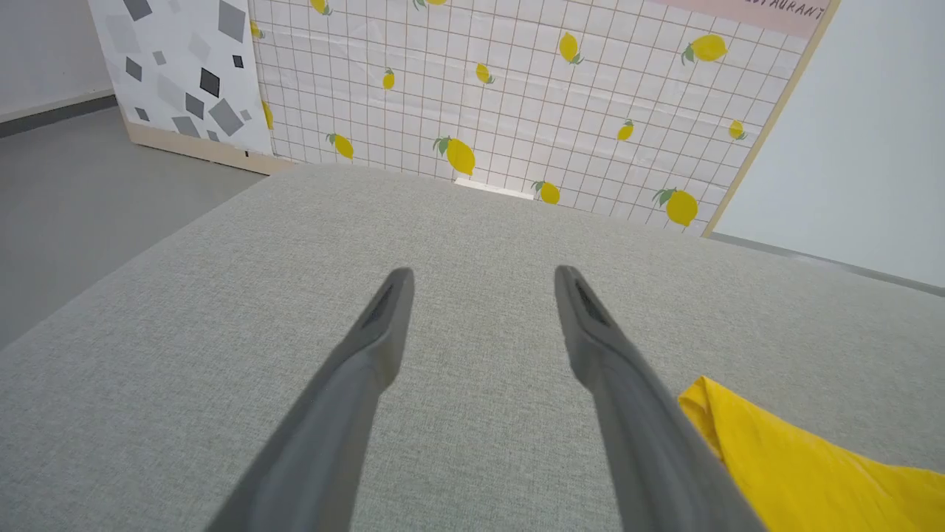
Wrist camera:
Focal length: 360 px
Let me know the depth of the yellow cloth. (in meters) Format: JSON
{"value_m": 0.188}

